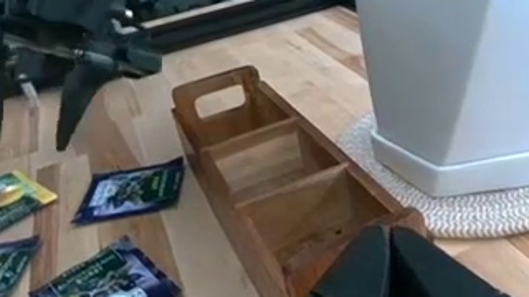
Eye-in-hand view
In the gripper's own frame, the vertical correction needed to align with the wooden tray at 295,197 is 7.3 centimetres down.
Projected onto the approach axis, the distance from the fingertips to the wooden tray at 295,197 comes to 18.2 centimetres.
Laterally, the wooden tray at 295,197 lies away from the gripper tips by 4.0 centimetres to the left.
